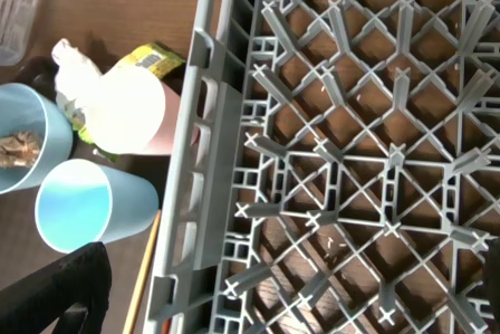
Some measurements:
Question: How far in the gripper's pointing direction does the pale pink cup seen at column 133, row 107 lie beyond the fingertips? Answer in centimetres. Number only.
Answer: 21.6

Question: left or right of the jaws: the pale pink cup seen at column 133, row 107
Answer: left

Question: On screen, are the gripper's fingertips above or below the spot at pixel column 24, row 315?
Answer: above

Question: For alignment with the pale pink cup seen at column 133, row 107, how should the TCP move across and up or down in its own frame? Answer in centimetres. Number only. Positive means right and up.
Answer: (-14.2, -3.2)

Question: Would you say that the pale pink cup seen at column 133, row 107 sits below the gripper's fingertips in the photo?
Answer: no

